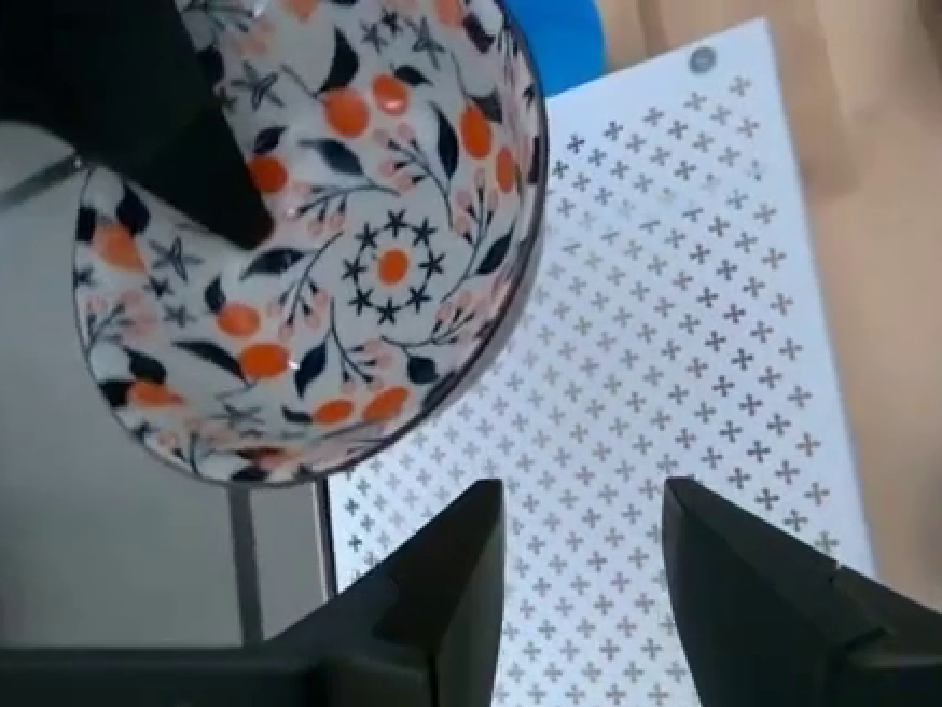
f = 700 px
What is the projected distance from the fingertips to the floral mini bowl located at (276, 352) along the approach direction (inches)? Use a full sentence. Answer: The remaining forward travel before the fingers are even with the floral mini bowl located at (276, 352) is 3.2 in.
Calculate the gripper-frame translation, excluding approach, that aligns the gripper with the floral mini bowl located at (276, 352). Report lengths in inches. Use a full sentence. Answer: In its own frame, the gripper should go toward the floral mini bowl located at (276, 352) by 3.0 in to the left and 0.1 in up.
